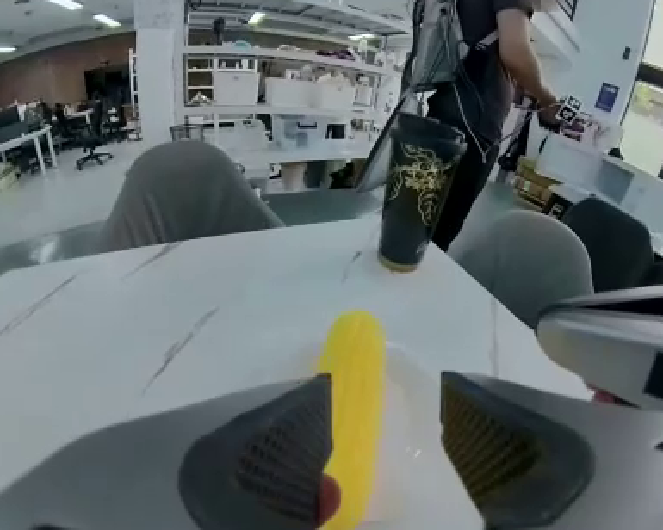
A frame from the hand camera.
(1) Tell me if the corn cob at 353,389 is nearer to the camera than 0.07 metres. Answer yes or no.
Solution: No
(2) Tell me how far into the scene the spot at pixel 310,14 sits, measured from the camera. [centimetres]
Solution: About 171.1 centimetres
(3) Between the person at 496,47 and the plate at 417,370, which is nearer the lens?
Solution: The plate
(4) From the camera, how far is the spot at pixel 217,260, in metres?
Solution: About 0.338 metres
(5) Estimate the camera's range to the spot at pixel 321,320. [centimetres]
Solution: About 27.4 centimetres
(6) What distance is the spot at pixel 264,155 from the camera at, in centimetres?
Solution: About 209.5 centimetres
